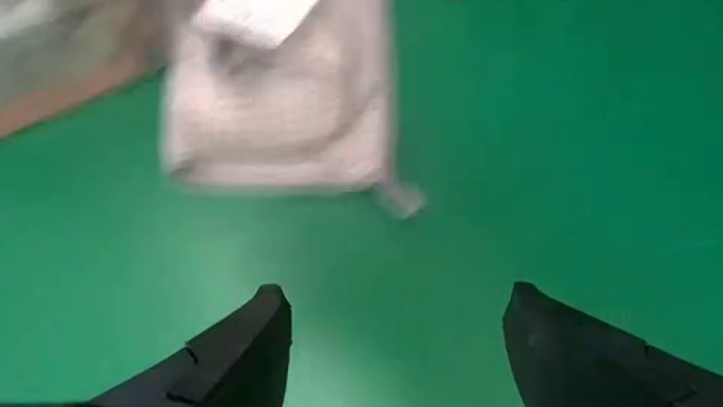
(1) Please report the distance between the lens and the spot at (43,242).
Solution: 250 millimeters
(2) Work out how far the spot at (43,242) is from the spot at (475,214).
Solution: 228 millimeters
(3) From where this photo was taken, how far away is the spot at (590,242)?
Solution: 246 millimeters
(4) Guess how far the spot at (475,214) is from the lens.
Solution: 247 millimeters
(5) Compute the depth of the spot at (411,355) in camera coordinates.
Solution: 237 millimeters
